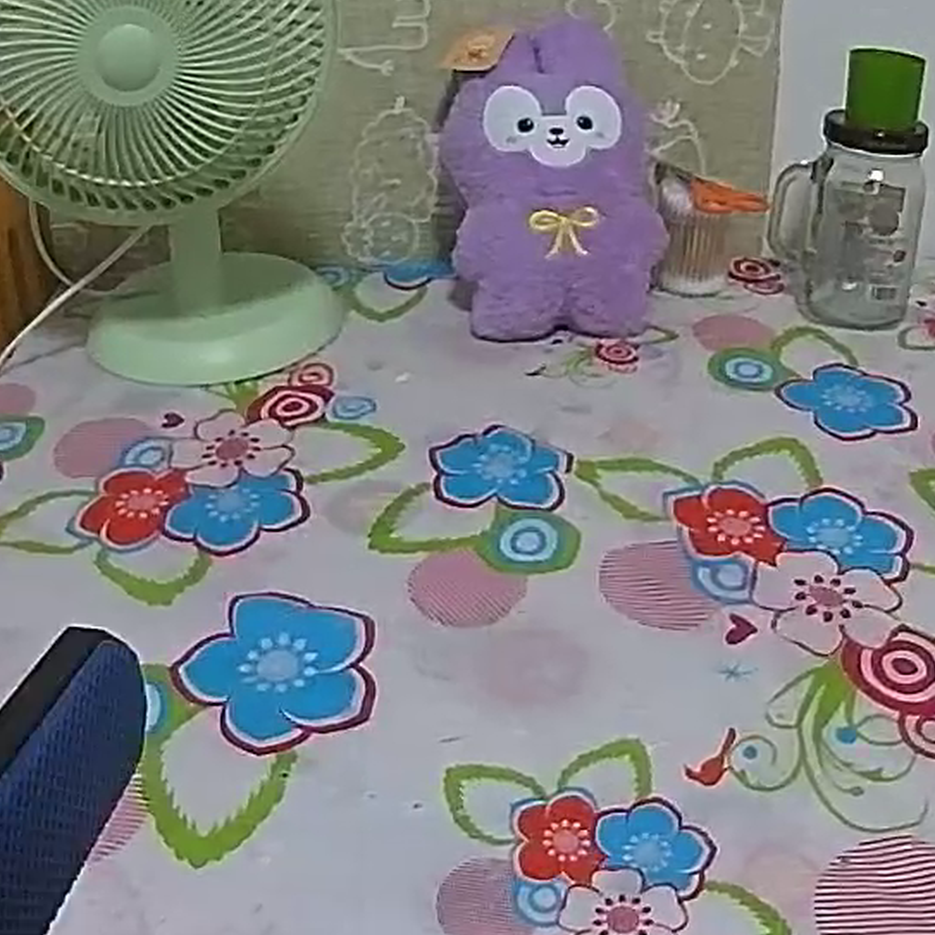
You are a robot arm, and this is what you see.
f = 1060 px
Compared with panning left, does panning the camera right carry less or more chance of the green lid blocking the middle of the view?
More.
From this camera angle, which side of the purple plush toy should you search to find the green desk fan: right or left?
Left.
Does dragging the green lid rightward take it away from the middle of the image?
Yes.
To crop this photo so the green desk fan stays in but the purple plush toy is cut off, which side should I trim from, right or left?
Right.
